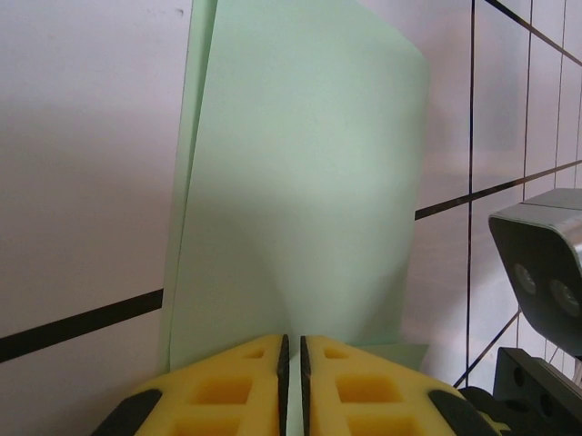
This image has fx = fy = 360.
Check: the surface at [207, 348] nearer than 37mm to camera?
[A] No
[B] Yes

A

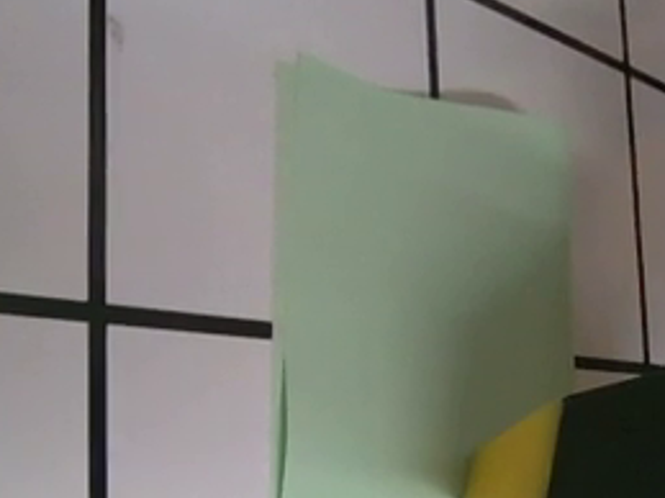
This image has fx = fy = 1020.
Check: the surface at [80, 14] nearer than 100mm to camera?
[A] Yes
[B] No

B

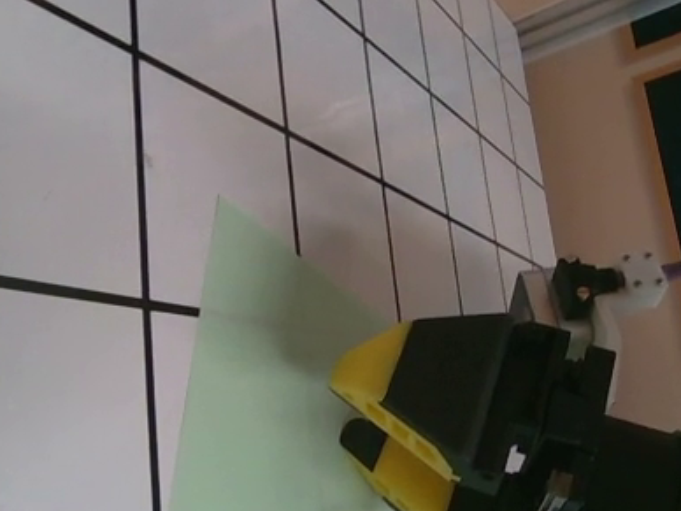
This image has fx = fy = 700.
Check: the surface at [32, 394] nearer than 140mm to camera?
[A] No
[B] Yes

A

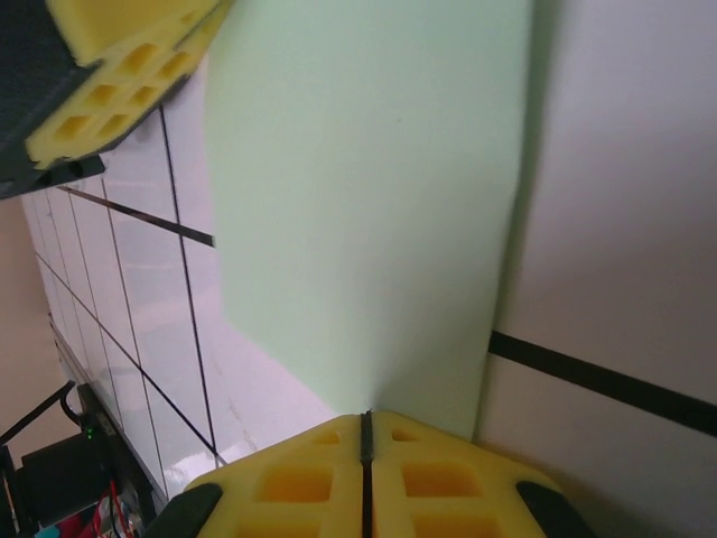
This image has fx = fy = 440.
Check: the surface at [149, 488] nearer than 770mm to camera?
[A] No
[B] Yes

B

